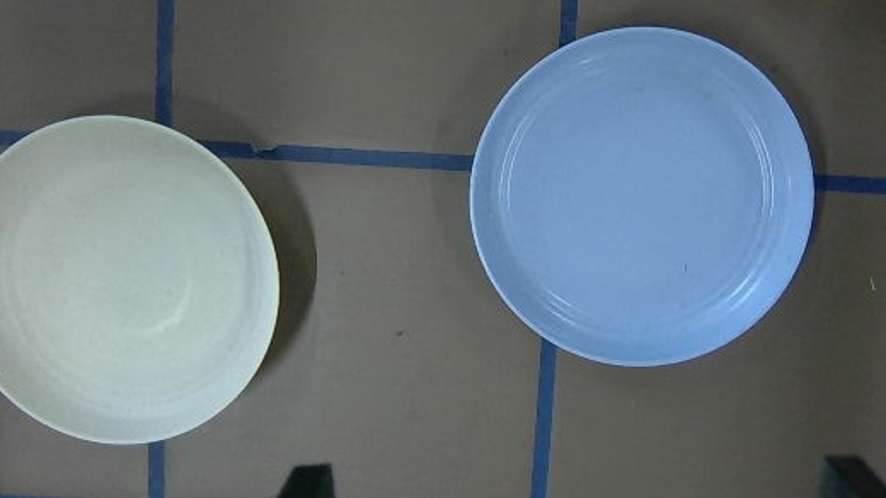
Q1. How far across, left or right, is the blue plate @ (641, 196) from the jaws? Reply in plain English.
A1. 7 centimetres to the right, more or less.

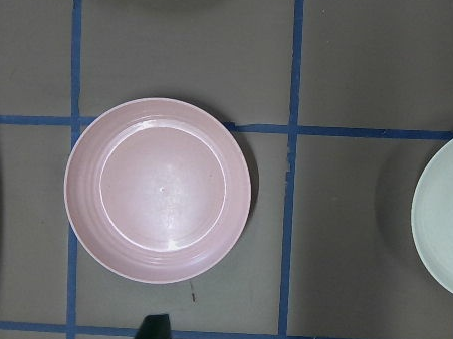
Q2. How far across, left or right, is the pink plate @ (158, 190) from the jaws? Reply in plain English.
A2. 15 centimetres to the left, more or less.

